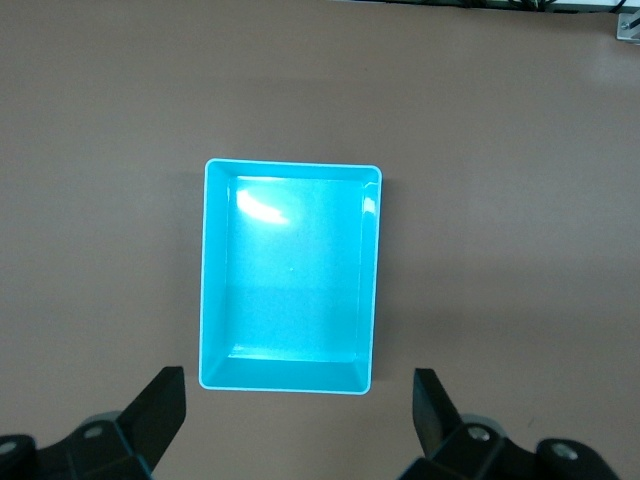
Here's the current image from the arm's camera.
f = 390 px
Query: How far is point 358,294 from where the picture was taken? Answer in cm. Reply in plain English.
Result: In camera coordinates, point 358,294 has a depth of 64.2 centimetres.
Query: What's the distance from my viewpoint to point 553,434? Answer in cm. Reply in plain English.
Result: The estimated depth of point 553,434 from the camera is 66.3 centimetres.
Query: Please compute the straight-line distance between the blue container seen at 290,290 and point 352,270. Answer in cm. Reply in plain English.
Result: As the crow flies, the blue container seen at 290,290 to point 352,270 is 10.7 centimetres.
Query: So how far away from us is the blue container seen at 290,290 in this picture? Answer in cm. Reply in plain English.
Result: In this image, the depth of the blue container seen at 290,290 is roughly 63.8 centimetres.
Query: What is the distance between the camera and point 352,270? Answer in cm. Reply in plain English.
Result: Relative to the camera, point 352,270 sits at a depth of 63.9 centimetres.
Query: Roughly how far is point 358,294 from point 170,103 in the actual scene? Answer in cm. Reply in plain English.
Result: Point 358,294 and point 170,103 sit about 43.4 centimetres from each other.
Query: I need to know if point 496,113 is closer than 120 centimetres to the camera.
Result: Yes
